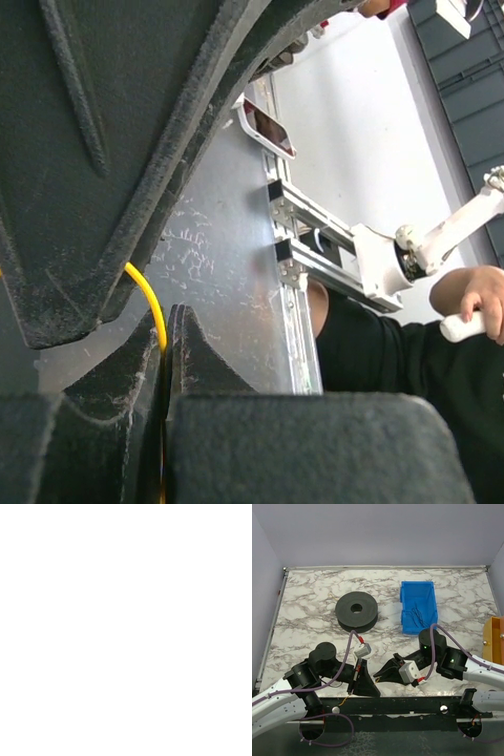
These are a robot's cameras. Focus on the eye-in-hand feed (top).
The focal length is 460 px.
- Does pixel (x=351, y=99) fall at a range of less than 1000 millimeters from the camera? Write 1 for yes and 0 for no.
- 0
- please estimate depth for pixel (x=188, y=348)
Use mm.
- 101 millimeters
- What's the range from the camera to pixel (x=59, y=240)? Use mm.
- 81 millimeters
- How far away does pixel (x=348, y=390) sit from the point where this was shot? Use mm.
- 1005 millimeters
- From where this photo was taken, how far away is pixel (x=340, y=267)? Use mm.
- 913 millimeters
- How do pixel (x=481, y=370) and pixel (x=475, y=94) compare, which is closer to the camera?
- pixel (x=481, y=370)
